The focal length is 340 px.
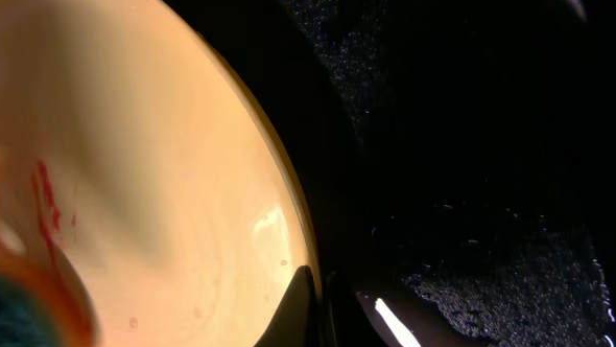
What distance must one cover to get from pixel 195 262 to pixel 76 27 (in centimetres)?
8.4

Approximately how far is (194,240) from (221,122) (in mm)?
41

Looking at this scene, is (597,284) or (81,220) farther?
(81,220)

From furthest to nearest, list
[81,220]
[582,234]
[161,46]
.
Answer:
[81,220], [161,46], [582,234]

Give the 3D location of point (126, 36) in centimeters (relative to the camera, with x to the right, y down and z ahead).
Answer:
(-5.4, -4.1, 10.0)

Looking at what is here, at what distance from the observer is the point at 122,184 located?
11.5 centimetres

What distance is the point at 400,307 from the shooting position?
0.10 meters

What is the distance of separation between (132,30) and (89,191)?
6.0 cm

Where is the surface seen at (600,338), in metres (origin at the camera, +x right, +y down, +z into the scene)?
(0.069, 0.039, 0.080)

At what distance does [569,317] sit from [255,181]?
86 mm

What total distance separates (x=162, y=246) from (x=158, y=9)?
7.5cm

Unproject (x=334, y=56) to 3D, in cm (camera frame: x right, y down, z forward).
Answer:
(0.7, -2.9, 8.3)

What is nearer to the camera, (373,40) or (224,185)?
(373,40)

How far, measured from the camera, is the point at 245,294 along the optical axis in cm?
11.0

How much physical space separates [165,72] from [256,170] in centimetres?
4.0

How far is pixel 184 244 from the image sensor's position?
113 millimetres

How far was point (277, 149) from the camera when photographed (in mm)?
94

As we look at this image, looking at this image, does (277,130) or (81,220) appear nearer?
(277,130)

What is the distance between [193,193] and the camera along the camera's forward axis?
0.11 metres

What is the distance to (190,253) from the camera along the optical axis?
0.372 ft

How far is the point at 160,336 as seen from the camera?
129mm

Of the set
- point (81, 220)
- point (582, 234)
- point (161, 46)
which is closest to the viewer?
point (582, 234)

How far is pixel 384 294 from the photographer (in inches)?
3.87
